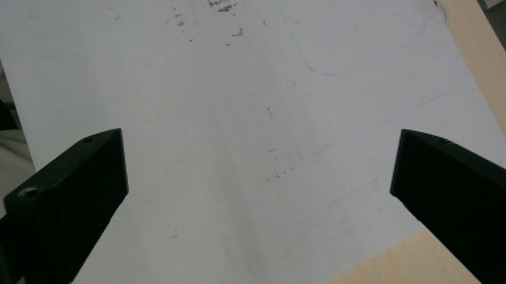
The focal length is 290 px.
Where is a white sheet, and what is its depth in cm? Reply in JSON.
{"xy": [229, 131], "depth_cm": 30.7}
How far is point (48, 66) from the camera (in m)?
0.295
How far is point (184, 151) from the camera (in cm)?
29.7
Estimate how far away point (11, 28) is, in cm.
29.7
